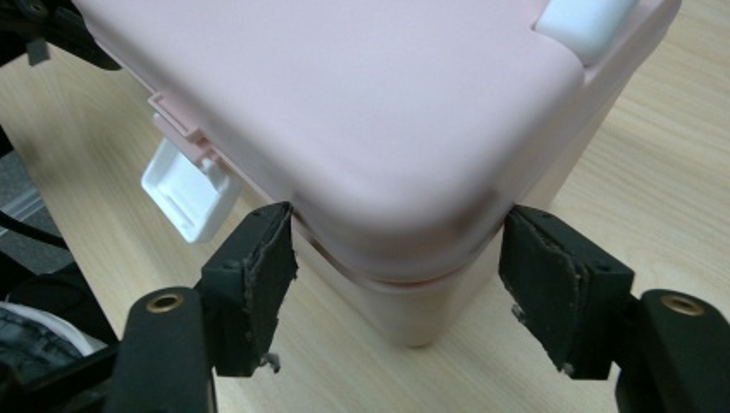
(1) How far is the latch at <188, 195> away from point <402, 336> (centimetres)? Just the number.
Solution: 11.9
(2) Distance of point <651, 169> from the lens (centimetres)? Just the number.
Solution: 24.4
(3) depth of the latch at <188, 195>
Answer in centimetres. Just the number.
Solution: 15.3
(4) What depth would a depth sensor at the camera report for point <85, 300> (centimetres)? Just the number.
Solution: 29.1
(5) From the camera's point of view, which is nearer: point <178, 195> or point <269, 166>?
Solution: point <269, 166>
